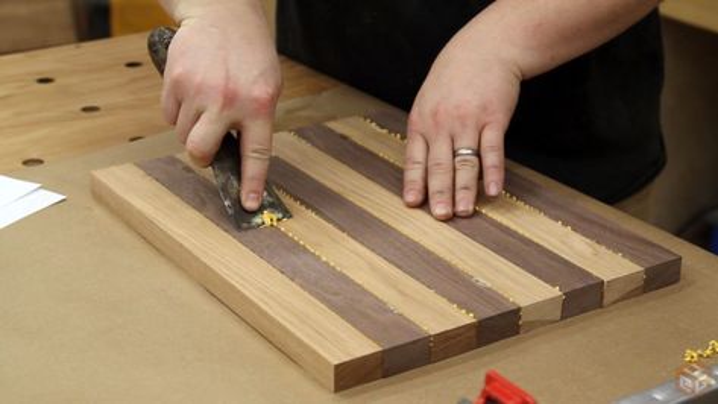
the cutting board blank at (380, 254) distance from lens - 140 cm
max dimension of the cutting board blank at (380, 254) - 46 cm
